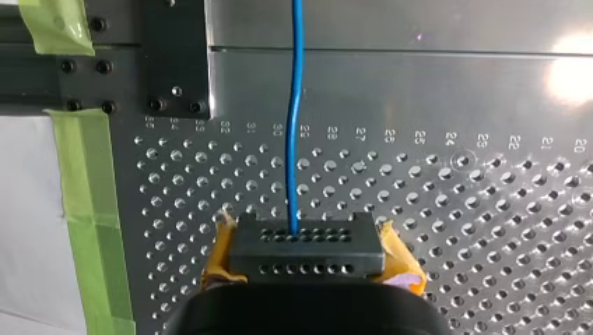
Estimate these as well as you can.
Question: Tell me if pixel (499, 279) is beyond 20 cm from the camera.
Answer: yes

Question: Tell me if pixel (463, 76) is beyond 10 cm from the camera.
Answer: yes

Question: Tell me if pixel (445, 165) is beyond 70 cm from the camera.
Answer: no

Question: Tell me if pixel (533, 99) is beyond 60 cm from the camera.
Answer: no

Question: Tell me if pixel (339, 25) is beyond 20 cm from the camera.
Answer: yes

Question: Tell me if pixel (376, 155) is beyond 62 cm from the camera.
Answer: no

